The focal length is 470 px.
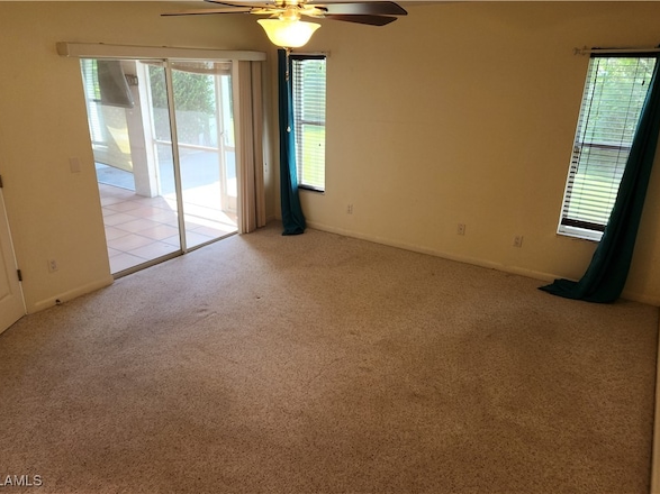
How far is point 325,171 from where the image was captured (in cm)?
545

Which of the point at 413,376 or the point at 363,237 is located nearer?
the point at 413,376

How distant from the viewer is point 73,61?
11.5 ft

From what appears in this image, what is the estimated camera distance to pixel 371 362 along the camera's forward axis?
3176mm

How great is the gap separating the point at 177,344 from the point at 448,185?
2960mm

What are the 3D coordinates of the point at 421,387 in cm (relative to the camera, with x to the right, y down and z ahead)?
(56, 87, 293)

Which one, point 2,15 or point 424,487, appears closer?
point 424,487

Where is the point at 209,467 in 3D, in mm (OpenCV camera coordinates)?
(-591, 1085, 2311)

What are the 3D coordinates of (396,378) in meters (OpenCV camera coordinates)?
(0.42, 0.84, 3.01)

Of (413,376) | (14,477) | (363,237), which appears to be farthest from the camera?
(363,237)

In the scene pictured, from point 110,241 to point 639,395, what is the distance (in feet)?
16.0

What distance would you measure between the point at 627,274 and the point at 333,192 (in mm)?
2994

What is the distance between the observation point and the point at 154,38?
406 cm

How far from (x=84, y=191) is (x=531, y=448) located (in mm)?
3651

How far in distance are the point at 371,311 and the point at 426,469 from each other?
1624mm

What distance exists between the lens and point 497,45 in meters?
4.12

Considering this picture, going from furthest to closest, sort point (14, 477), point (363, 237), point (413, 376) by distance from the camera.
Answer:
point (363, 237) → point (413, 376) → point (14, 477)

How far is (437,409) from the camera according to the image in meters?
2.75

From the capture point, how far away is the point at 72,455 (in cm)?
235

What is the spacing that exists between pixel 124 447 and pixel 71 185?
2.23 metres

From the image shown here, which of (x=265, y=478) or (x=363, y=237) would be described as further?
(x=363, y=237)

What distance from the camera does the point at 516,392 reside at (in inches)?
115

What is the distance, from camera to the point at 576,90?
12.8 feet
